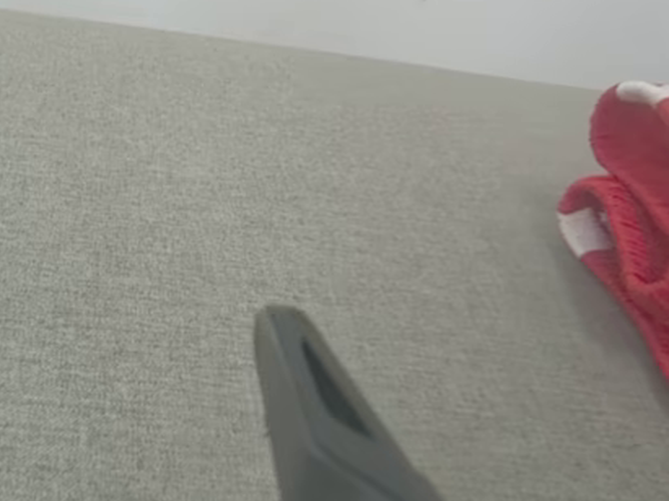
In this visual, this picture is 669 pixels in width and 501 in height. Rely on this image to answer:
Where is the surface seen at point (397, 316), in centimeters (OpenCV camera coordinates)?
(1.9, 2.1, 25.9)

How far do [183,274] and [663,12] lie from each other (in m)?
0.586

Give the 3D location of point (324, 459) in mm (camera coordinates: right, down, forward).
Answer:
(-1, 22, 86)

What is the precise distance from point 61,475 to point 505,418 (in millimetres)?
127

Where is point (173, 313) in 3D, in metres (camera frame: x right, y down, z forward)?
(-0.046, 0.018, 0.228)

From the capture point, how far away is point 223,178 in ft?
0.962

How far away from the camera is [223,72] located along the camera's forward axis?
0.382 metres

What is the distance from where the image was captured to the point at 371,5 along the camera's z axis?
653 millimetres

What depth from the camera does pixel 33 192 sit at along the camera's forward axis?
251 mm

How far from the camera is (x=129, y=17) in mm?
607

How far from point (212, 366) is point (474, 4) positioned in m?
0.525

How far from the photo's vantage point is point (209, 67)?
381mm

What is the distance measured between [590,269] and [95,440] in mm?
191

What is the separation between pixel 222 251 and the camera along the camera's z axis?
25.7 centimetres

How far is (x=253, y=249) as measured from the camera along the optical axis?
26.2cm

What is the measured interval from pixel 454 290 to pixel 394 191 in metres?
0.058

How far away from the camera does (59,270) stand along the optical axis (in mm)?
225

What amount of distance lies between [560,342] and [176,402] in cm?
13.0
